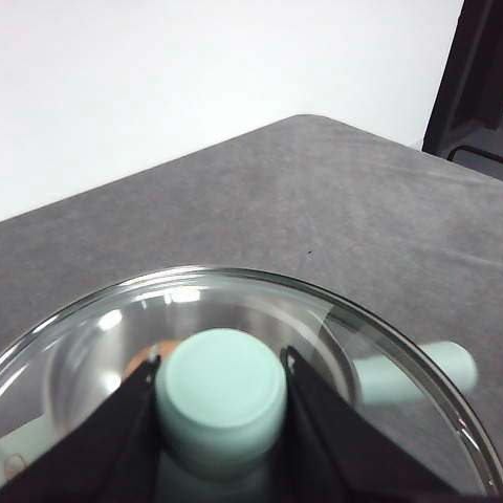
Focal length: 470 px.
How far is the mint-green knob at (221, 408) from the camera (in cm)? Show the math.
Physical size: about 3.3 cm
Endpoints: (221, 329), (221, 477)
Size in the image = 477 - 329 = 148 px
Depth = focal length * physical size / size in the image = 470 * 3.3 / 148 = 10.5 cm
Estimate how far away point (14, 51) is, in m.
0.51
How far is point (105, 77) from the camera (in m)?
0.60
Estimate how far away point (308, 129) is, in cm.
86.7
